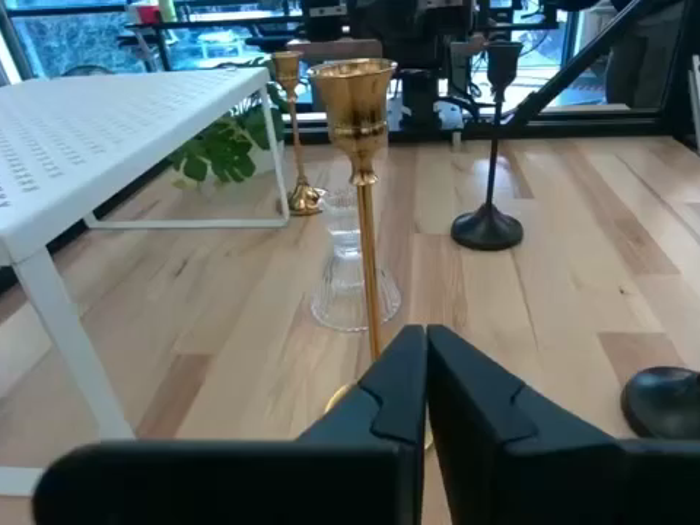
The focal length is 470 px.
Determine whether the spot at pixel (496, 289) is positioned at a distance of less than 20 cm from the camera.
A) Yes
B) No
B

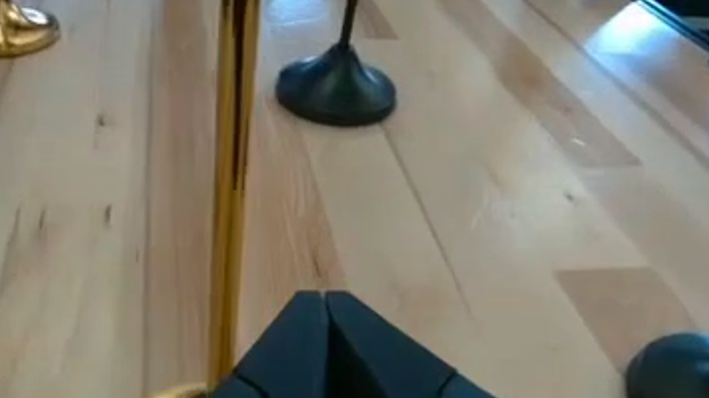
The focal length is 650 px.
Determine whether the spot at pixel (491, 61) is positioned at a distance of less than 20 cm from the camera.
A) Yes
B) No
B

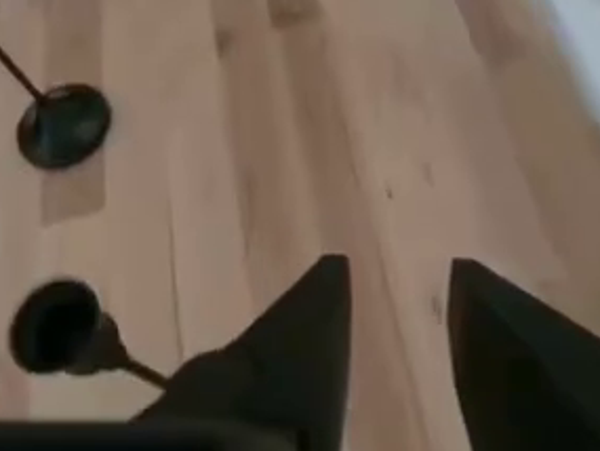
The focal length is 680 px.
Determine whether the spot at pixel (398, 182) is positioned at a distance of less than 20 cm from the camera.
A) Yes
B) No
B

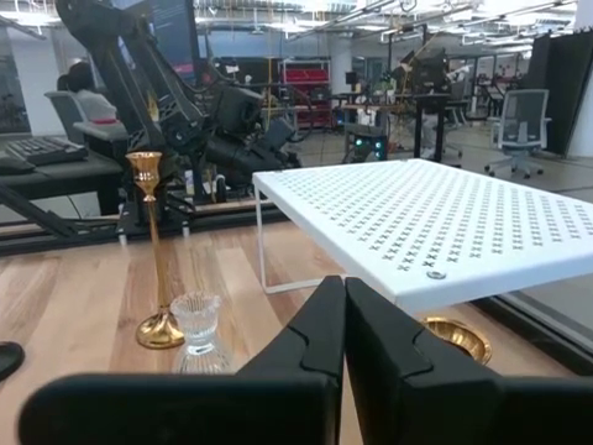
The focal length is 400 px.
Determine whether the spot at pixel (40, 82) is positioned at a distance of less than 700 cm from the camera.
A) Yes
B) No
A

